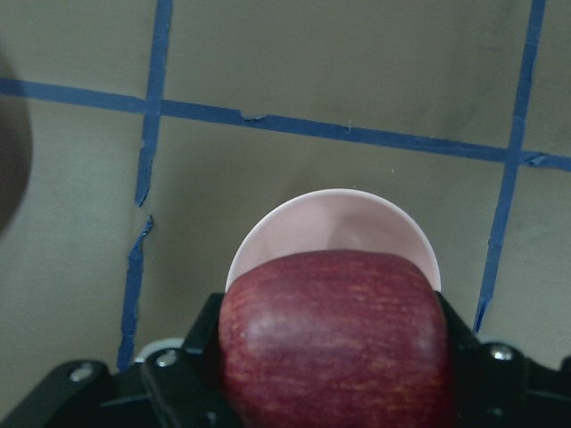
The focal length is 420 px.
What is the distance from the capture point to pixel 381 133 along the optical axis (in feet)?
0.90

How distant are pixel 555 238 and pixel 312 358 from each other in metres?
0.27

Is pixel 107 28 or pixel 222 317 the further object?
pixel 107 28

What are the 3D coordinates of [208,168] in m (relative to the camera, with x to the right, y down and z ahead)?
(-0.054, -0.028, 0.265)

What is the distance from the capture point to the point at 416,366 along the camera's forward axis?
10.5 centimetres

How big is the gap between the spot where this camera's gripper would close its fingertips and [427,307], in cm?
5.2

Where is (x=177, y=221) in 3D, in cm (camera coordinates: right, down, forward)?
(-7.3, 0.6, 26.6)

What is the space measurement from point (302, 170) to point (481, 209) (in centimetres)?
12.7

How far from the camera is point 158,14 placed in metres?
0.25

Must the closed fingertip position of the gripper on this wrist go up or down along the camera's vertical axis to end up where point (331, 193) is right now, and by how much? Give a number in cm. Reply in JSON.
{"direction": "up", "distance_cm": 4.9}

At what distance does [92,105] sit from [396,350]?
231 millimetres

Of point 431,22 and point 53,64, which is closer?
point 53,64

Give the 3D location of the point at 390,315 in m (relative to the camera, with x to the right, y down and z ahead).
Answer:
(0.025, 0.027, 0.109)

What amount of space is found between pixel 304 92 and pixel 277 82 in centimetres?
1.8

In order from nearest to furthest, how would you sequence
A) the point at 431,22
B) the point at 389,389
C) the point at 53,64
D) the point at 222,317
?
1. the point at 389,389
2. the point at 222,317
3. the point at 53,64
4. the point at 431,22

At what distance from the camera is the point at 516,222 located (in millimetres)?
291

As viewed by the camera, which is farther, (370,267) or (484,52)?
(484,52)

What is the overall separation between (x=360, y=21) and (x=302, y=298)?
21.3cm

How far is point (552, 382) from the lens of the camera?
0.10 metres

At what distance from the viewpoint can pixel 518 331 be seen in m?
0.30

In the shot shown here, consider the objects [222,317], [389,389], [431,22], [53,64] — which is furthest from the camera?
[431,22]

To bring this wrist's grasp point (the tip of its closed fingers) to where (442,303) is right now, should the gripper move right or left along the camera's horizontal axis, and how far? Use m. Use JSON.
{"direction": "right", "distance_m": 0.037}

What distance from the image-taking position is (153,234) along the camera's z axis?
0.27 m

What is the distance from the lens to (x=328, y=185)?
0.27m

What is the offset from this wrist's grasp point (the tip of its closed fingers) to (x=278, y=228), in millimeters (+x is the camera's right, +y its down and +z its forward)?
(-20, -29, 91)

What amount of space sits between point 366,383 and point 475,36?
25.3 cm

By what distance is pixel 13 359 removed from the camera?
266 millimetres
